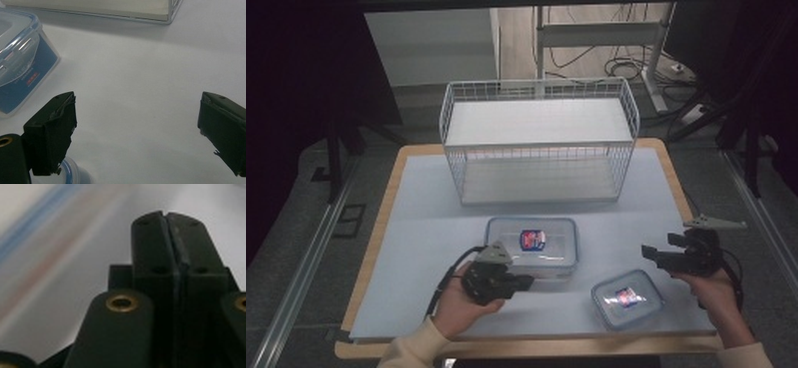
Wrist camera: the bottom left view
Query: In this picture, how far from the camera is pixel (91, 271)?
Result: Looks like 192 mm.
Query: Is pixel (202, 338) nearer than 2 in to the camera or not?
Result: nope
